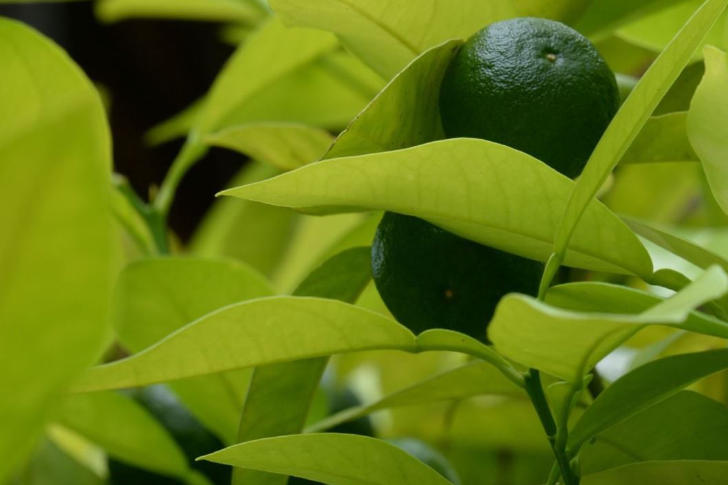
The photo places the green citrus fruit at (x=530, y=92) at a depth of 36.0 centimetres.
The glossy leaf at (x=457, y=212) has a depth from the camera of 33.3 centimetres.
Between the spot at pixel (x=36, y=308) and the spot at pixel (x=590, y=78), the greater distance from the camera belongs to the spot at pixel (x=590, y=78).
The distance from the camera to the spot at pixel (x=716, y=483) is 36.6 centimetres.
